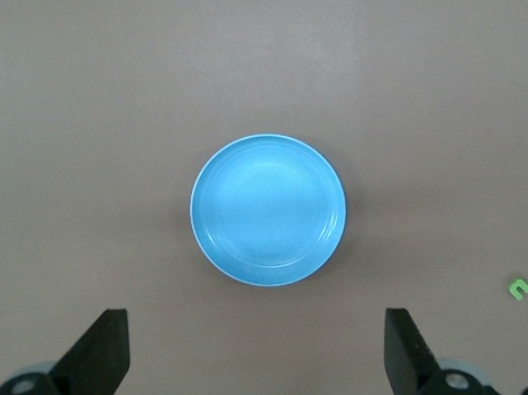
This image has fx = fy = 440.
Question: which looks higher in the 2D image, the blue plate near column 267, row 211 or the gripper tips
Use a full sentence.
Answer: In the 2D image, the blue plate near column 267, row 211 appears higher than the gripper tips.

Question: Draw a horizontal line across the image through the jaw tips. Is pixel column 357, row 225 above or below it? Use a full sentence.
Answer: Pixel column 357, row 225 appears above the jaw tips in the image.

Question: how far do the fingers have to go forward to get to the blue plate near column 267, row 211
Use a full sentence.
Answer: The forward distance from the fingertips along the tool axis to the blue plate near column 267, row 211 is 15.9 in.

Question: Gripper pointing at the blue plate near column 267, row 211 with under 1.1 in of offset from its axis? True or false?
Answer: false

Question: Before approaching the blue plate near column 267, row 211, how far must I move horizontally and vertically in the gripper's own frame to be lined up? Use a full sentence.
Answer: To center the blue plate near column 267, row 211 on the tool axis, the gripper moves 0.5 in left and 1.9 in down.

